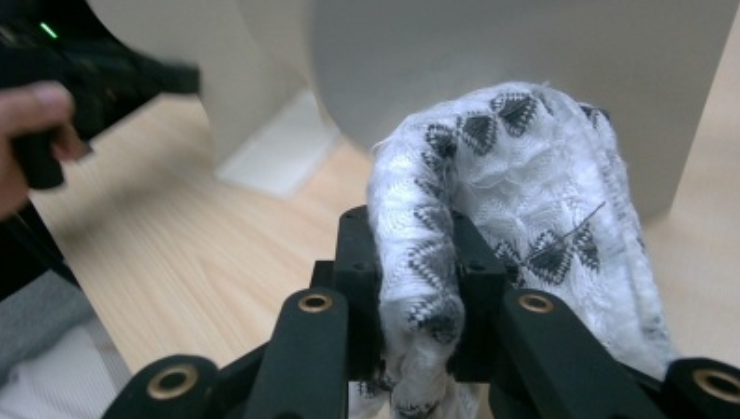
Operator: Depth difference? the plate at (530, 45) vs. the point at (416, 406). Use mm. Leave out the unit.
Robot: 50
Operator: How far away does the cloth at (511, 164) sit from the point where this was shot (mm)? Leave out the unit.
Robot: 97
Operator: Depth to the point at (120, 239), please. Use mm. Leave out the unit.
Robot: 308
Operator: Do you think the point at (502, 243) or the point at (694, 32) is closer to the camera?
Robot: point at (502, 243)
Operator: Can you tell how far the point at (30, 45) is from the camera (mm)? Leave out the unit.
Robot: 246
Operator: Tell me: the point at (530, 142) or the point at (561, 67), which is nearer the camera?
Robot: point at (530, 142)
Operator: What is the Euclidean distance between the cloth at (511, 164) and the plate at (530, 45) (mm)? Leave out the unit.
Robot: 56
